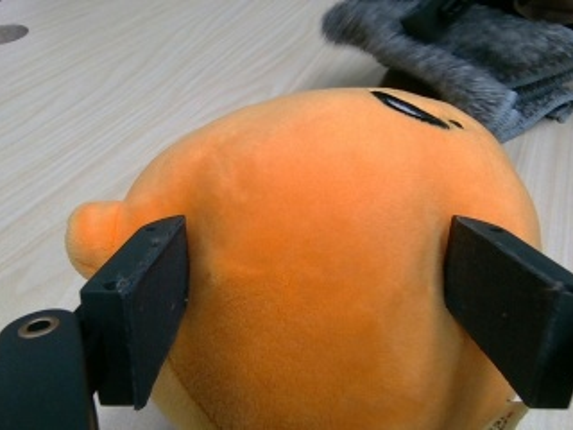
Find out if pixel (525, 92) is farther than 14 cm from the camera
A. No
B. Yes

B

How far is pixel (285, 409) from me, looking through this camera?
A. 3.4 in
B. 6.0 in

A

